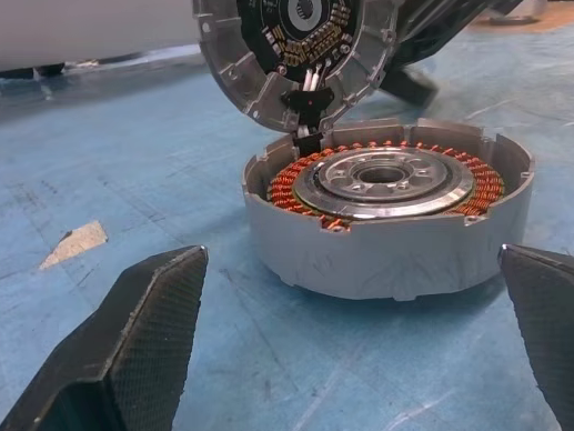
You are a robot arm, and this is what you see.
**Compute the depth of the spot at column 269, row 304 in camera coordinates. No need to be exact.**
It's 0.14m away.

**does the spot at column 552, row 142 exceed 0.4m in distance from the camera**
No

**How far from the camera would you say the spot at column 423, row 343 is? No need to be exact.**
Its depth is about 0.12m.

**Between the spot at column 350, row 243 and the spot at column 170, row 122, what's closest to the camera?**
Going with the spot at column 350, row 243.

**How far off is the spot at column 320, row 361 from whoever took this picture? No need to be exact.**
Roughly 0.12m.

